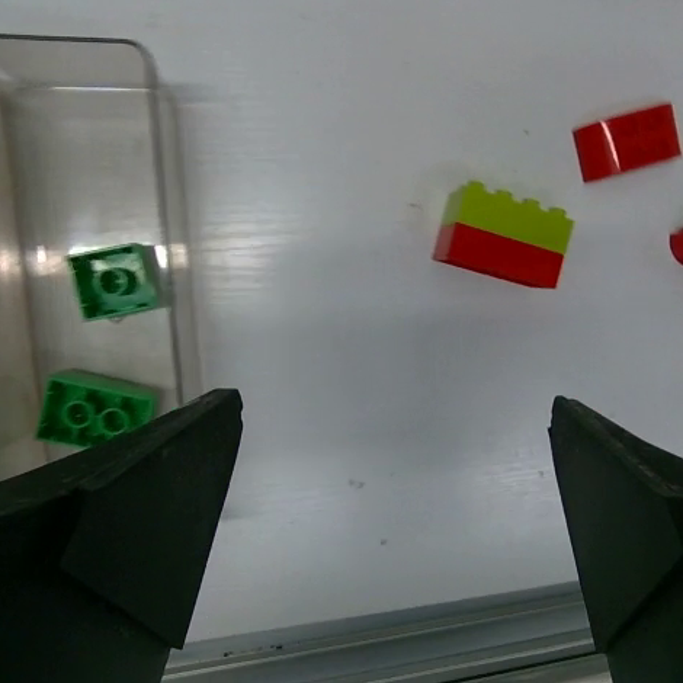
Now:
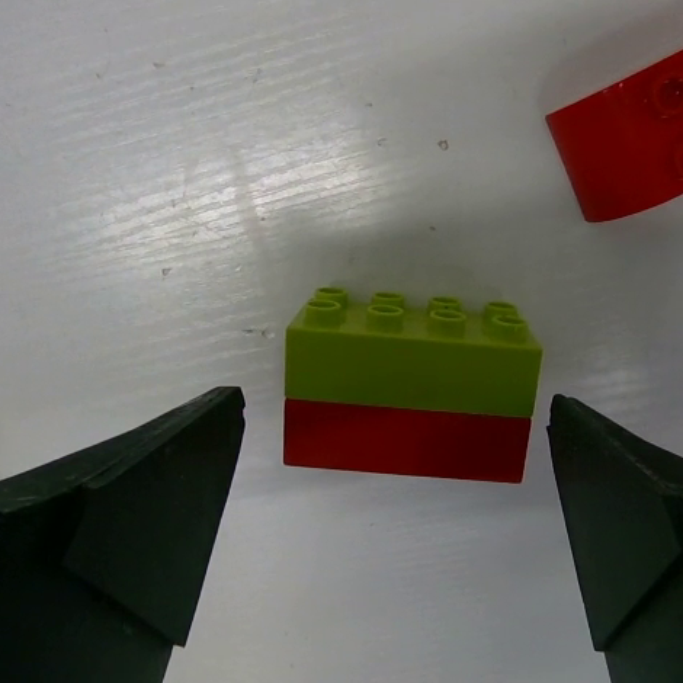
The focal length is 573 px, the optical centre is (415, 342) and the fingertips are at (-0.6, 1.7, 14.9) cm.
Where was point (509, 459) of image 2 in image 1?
[550, 274]
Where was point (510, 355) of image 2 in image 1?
[558, 220]
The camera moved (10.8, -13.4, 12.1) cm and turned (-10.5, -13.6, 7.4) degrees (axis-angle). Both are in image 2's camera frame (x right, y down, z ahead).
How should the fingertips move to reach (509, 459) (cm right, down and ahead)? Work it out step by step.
In image 1: (550, 274)
Lens distortion: small
Without the rotation = (550, 274) rotated by (10.5, 13.6, -7.4) degrees = (696, 123)
Disparity in y = 123 − 459 = -336 px
Pixels from centre = 123 − 342 = -219 px
Depth = (focal length × move down − pixels from centre × move ahead) ÷ disparity = (573 × (-13.4) − (-219) × 12.1) ÷ (-336) = (-7678.2 − (-2649.9)) ÷ (-336) = -5028.3 ÷ (-336) = 15.0 cm
Right of the camera = (x − centre x) × depth ÷ focal length = (509 − 415) × 15.0 ÷ 573 = 2.5 cm
Down from the camera = (y − centre y) × depth ÷ focal length = (459 − 342) × 15.0 ÷ 573 = 3.1 cm
Offset = (right, down, depth) − fingertips = (2.5, 3.1, 15.0) − (-0.6, 1.7, 14.9) = (3.1, 1.4, 0.1) cm
Between the fingers? maybe
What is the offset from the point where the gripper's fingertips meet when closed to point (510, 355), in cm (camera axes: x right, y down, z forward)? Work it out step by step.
In image 1: (558, 220)
Lens distortion: small
Without the rotation = (558, 220) rotated by (10.5, 13.6, -7.4) degrees = (702, 56)
Disparity in y = 56 − 355 = -299 px
Pixels from centre = 56 − 342 = -286 px
Depth = (focal length × move down − pixels from centre × move ahead) ÷ disparity = (573 × (-13.4) − (-286) × 12.1) ÷ (-299) = (-7678.2 − (-3460.6)) ÷ (-299) = -4217.6 ÷ (-299) = 14.1 cm
Right of the camera = (x − centre x) × depth ÷ focal length = (510 − 415) × 14.1 ÷ 573 = 2.3 cm
Down from the camera = (y − centre y) × depth ÷ focal length = (355 − 342) × 14.1 ÷ 573 = 0.3 cm
Offset = (right, down, depth) − fingertips = (2.3, 0.3, 14.1) − (-0.6, 1.7, 14.9) = (2.9, -1.4, -0.8) cm
Between the fingers? maybe
